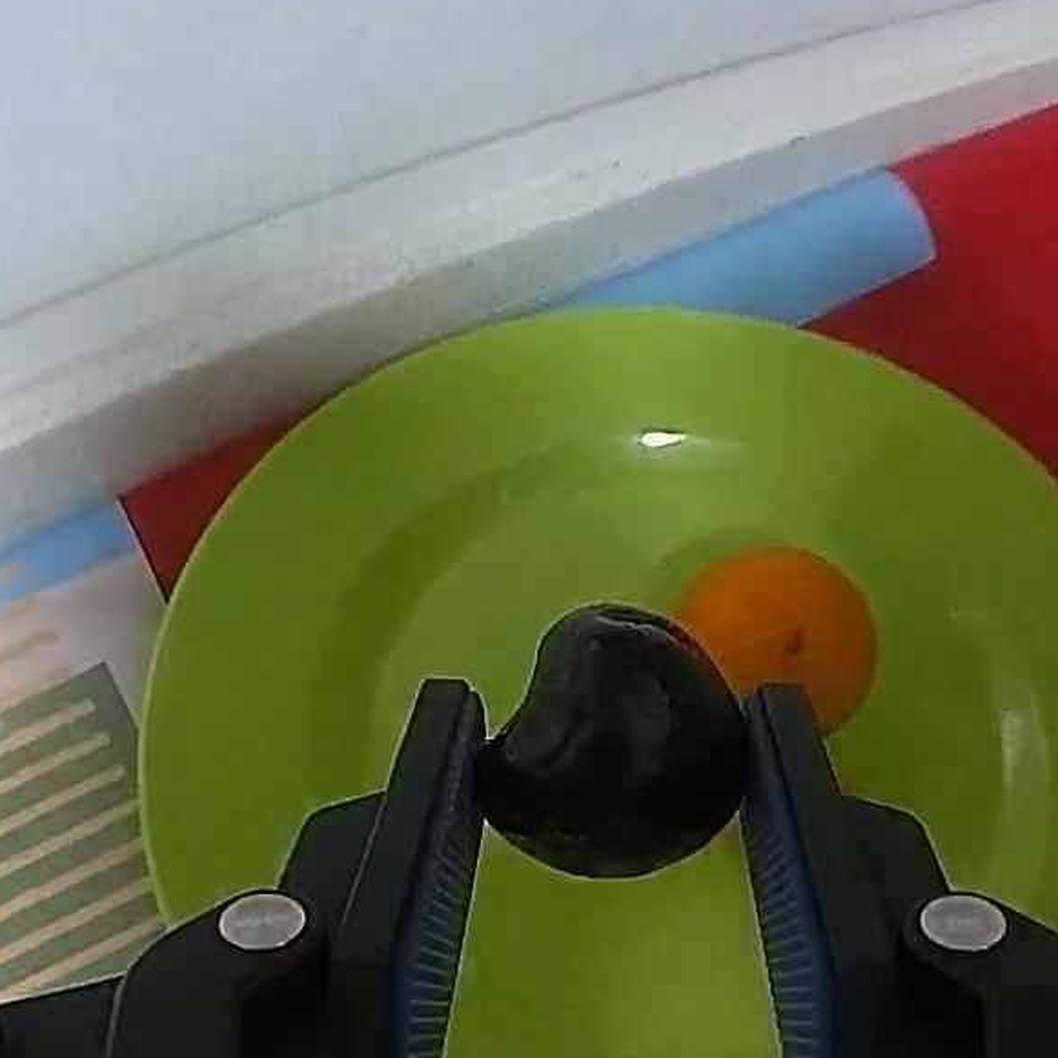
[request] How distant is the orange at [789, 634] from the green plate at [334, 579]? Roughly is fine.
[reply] Just about 4 inches.
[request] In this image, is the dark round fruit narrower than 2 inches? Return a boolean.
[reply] true
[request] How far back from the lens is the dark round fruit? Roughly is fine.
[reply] About 4 inches.
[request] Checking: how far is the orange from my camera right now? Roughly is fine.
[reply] Approximately 8 inches.
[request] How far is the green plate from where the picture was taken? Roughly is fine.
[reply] I'd estimate 9 inches.
